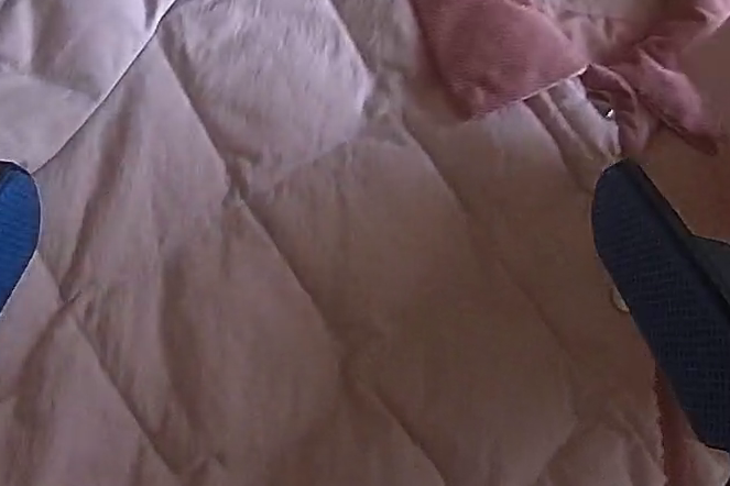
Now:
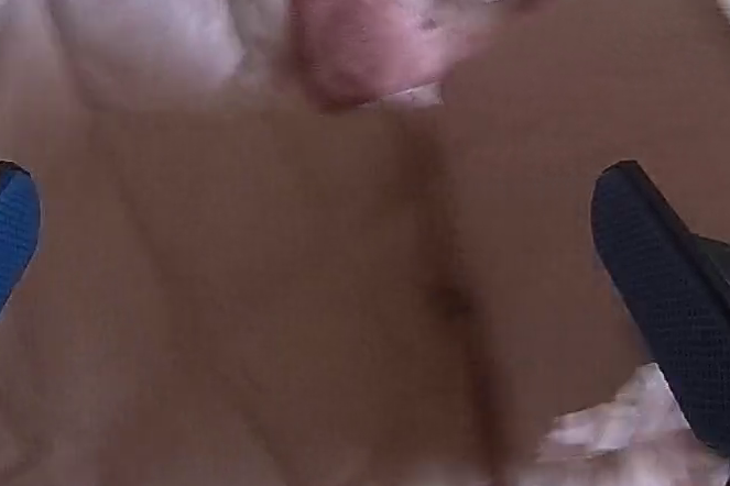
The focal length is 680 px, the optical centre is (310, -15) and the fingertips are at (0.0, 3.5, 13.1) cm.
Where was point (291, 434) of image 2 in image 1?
[457, 448]
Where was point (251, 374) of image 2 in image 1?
[413, 391]
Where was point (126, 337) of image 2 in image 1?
[280, 366]
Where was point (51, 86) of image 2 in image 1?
[184, 138]
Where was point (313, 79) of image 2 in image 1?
[451, 91]
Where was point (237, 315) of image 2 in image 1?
[394, 334]
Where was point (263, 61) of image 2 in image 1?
[400, 81]
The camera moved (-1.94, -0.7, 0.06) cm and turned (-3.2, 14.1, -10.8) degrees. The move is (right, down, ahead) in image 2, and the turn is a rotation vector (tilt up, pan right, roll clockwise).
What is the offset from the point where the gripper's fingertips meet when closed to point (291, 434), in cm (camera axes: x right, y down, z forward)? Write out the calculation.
Match in image 1: (457, 448)
Lens distortion: too large to triangulate
Depth by eye: about 18.8 cm
Right of the camera: about -0.6 cm
Down from the camera: about 14.8 cm
Offset = (right, down, depth) - fingertips = (-0.6, 14.8, 18.8) - (0.0, 3.5, 13.1) = (-0.6, 11.3, 5.7) cm
Is that point where the fingertips would close? no
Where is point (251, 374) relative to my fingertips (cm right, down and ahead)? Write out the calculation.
Match in image 1: (413, 391)
Lens distortion: too large to triangulate
Depth by eye: about 19.5 cm
Right of the camera: about -1.9 cm
Down from the camera: about 12.7 cm
Offset = (right, down, depth) - fingertips = (-1.9, 12.7, 19.5) - (0.0, 3.5, 13.1) = (-1.9, 9.2, 6.4) cm
Is that point where the fingertips would close? no
